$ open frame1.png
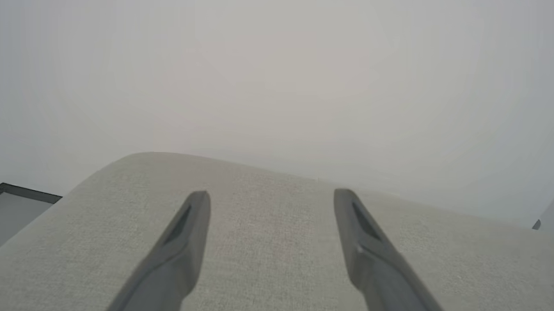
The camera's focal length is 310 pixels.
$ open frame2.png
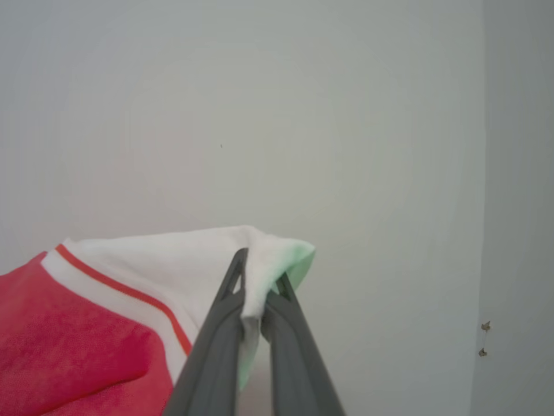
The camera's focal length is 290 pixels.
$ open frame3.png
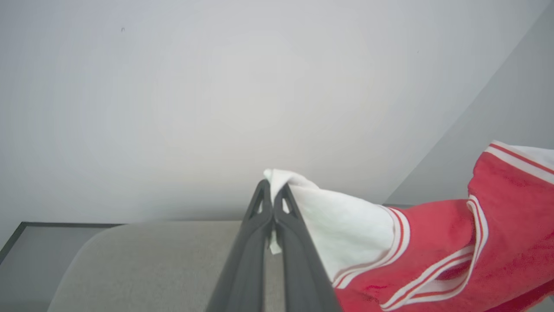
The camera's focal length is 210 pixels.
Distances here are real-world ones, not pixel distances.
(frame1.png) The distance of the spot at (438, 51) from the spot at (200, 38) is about 45.9 cm.
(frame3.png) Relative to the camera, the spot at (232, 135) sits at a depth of 54.9 cm.
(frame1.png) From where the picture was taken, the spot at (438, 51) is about 58.8 cm away.
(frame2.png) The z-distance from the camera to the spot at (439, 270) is 30.9 cm.
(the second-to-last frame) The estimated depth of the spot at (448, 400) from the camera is 33.0 cm.
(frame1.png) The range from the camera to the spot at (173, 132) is 73.2 cm.
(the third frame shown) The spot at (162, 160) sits 55.8 cm from the camera.
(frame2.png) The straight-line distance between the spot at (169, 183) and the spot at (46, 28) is 20.0 cm.
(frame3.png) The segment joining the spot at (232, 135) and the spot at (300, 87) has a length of 21.3 cm.
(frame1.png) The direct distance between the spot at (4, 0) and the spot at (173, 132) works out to 43.7 cm.
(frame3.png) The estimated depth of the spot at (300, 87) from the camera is 44.8 cm.
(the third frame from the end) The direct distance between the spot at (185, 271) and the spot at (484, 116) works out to 73.0 cm.
